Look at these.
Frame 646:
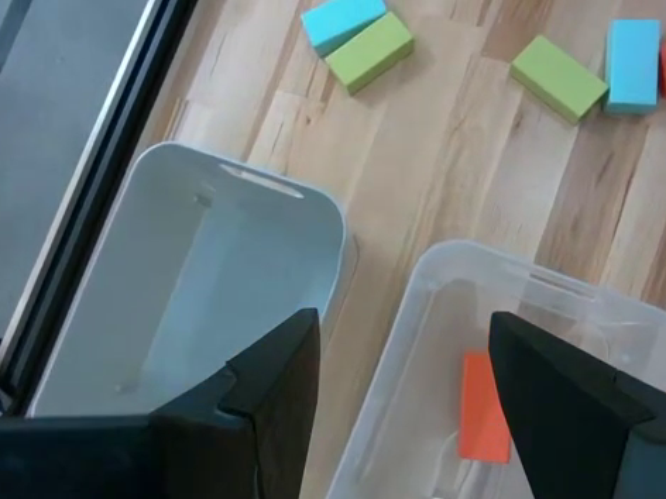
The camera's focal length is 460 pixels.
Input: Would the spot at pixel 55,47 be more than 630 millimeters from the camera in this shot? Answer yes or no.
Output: yes
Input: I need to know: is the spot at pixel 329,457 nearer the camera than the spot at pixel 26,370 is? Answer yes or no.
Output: yes
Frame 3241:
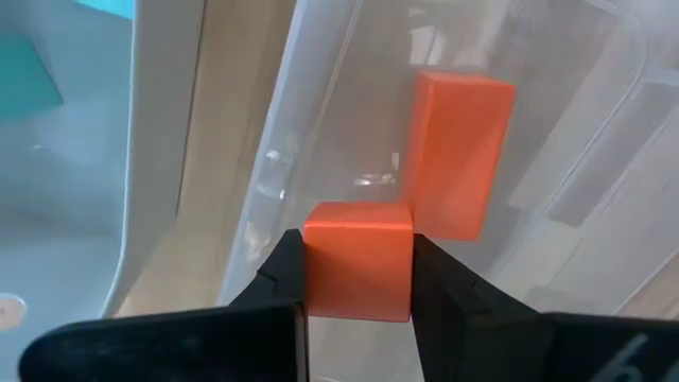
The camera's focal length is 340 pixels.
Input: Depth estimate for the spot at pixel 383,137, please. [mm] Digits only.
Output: 159
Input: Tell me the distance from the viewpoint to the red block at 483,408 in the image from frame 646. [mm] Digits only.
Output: 259
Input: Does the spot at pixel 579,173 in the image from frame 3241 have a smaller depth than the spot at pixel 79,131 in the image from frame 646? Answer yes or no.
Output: yes
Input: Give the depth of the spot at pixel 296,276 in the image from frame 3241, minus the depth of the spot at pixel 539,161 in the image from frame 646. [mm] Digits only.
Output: -230
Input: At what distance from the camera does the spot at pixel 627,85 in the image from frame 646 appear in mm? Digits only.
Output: 285
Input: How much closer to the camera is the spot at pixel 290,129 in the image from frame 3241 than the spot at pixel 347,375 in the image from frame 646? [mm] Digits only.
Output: 158
